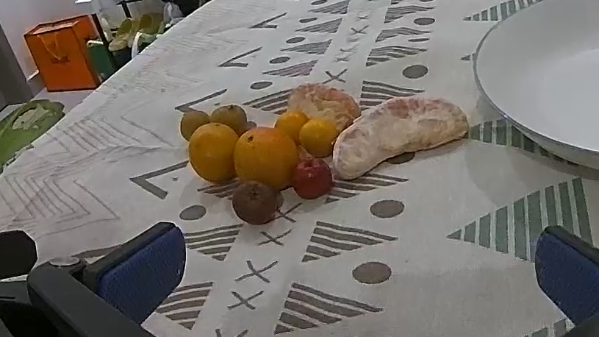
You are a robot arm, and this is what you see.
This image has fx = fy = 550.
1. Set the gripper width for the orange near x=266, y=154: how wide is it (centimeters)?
3.9 centimeters.
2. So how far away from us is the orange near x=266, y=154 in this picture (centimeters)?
32.7 centimeters.
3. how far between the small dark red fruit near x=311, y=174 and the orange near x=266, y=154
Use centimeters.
3.0 centimeters.
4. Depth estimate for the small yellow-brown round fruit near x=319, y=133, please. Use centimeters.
35.2 centimeters.
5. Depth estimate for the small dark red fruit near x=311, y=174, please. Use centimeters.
32.0 centimeters.
